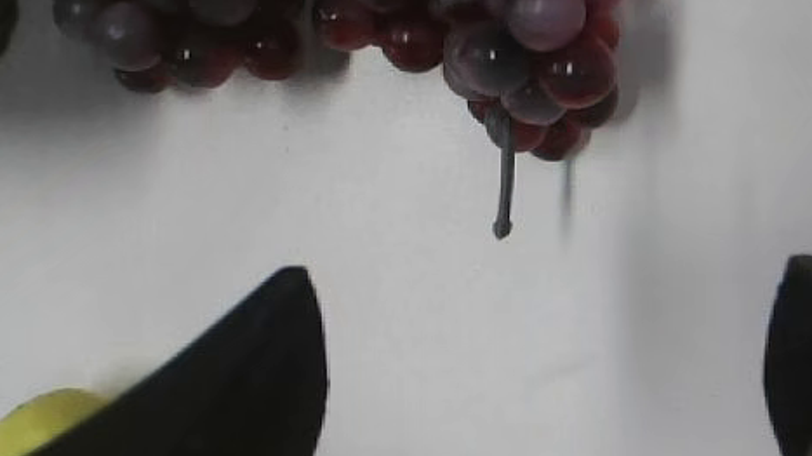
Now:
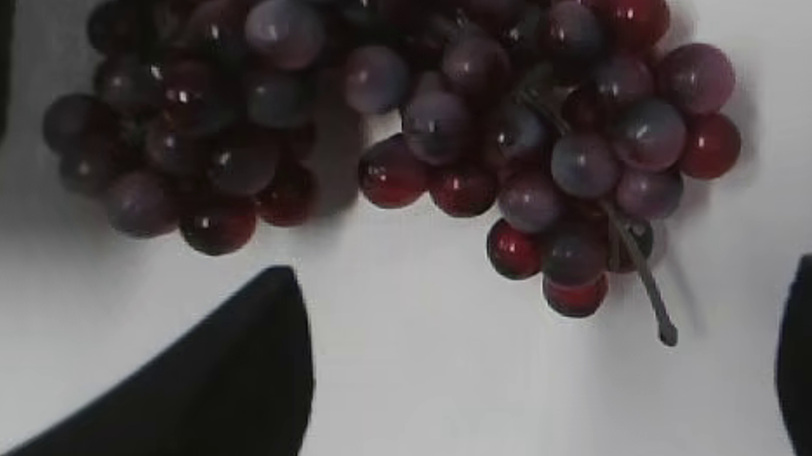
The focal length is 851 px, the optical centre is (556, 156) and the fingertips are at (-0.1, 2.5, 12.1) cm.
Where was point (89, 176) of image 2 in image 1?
[81, 16]
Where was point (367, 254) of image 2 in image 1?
[351, 113]
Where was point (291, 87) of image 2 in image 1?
out of view
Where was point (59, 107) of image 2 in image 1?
out of view
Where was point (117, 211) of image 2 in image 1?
[104, 45]
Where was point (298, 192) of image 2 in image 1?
[282, 47]
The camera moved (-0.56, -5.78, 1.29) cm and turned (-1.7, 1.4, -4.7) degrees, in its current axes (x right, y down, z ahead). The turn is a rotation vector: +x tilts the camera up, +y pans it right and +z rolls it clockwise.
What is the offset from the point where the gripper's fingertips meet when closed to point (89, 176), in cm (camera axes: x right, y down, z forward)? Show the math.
Same point in image 1: (81, 16)
Lens distortion: small
With the camera's turn undone = (81, 16) rotated by (1.7, -1.4, 4.7) degrees = (65, -52)
Parallax in y = -52 - 176 = -228 px
Pixels from centre = -52 - 156 = -208 px
Depth = (focal length * move down - pixels from centre * move ahead) / parallax = (851 * (-5.78) - (-208) * 1.29) / (-228) = (-4918.78 - (-268.32)) / (-228) = -4650.46 / (-228) = 20.4 cm
Right of the camera = (x - centre x) * depth / focal length = (89 - 556) * 20.4 / 851 = -11.2 cm
Down from the camera = (y - centre y) * depth / focal length = (176 - 156) * 20.4 / 851 = 0.5 cm
Offset = (right, down, depth) - fingertips = (-11.2, 0.5, 20.4) - (-0.1, 2.5, 12.1) = (-11.1, -2.0, 8.3) cm
Would closing now pinch that exact spot? no
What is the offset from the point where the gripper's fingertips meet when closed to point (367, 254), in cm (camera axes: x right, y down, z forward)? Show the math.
Same point in image 1: (351, 113)
Lens distortion: small
With the camera's turn undone = (351, 113) rotated by (1.7, -1.4, 4.7) degrees = (334, 70)
Parallax in y = 70 - 254 = -184 px
Pixels from centre = 70 - 156 = -86 px
Depth = (focal length * move down - pixels from centre * move ahead) / parallax = (851 * (-5.78) - (-86) * 1.29) / (-184) = (-4918.78 - (-110.94)) / (-184) = -4807.84 / (-184) = 26.1 cm
Right of the camera = (x - centre x) * depth / focal length = (367 - 556) * 26.1 / 851 = -5.8 cm
Down from the camera = (y - centre y) * depth / focal length = (254 - 156) * 26.1 / 851 = 3.0 cm
Offset = (right, down, depth) - fingertips = (-5.8, 3.0, 26.1) - (-0.1, 2.5, 12.1) = (-5.7, 0.5, 14.0) cm
Would closing now pinch that exact spot? no
